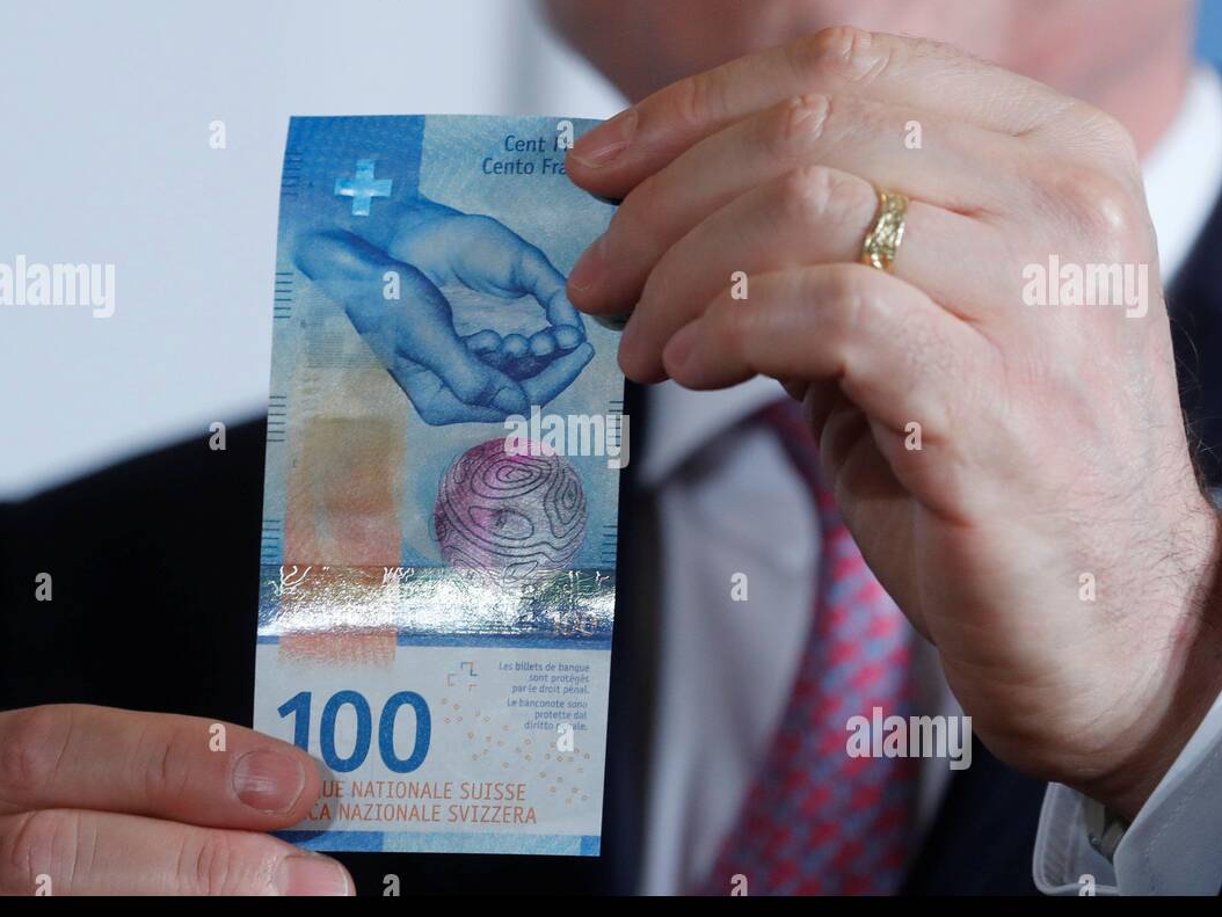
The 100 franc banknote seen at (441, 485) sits 0.327 m from the camera.
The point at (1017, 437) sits 0.256 m from the camera.
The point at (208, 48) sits 0.371 m from the camera.
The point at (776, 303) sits 0.248 m from the camera.
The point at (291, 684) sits 0.321 m from the camera.
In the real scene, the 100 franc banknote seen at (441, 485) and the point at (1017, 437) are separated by 0.122 m, point to point.
